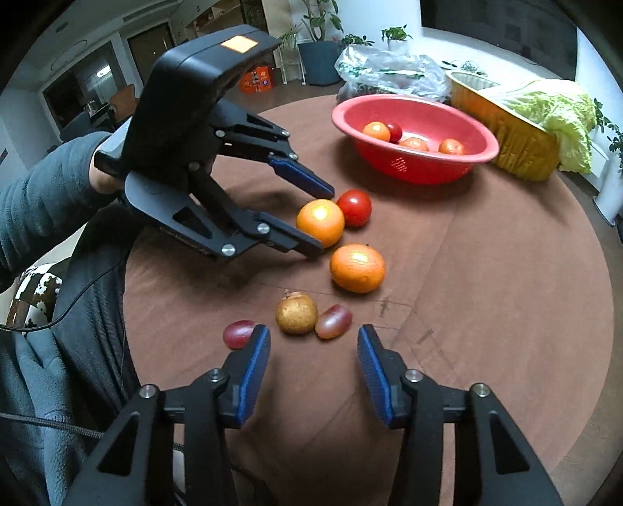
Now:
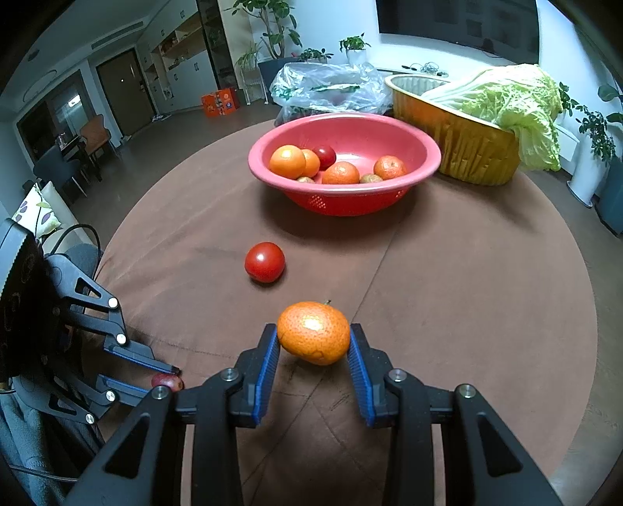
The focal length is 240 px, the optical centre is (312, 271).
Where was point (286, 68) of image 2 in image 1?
[351, 49]
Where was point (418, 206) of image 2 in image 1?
[474, 187]
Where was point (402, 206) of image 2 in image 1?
[462, 184]
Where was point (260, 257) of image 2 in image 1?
[353, 200]
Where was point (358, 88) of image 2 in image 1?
[423, 76]
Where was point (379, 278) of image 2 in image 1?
[449, 236]
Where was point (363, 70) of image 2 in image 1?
[420, 61]
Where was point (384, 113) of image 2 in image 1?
[443, 102]
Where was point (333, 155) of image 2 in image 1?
[400, 132]
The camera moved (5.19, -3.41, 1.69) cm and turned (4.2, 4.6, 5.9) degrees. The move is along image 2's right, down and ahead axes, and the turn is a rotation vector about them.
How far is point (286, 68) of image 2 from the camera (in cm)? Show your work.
In image 1: (351, 49)
Lens distortion: too large to triangulate
Depth by eye ~ 31.1 cm
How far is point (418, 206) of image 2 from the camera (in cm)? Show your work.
In image 1: (474, 187)
Lens distortion: too large to triangulate
Depth by eye ~ 22.7 cm
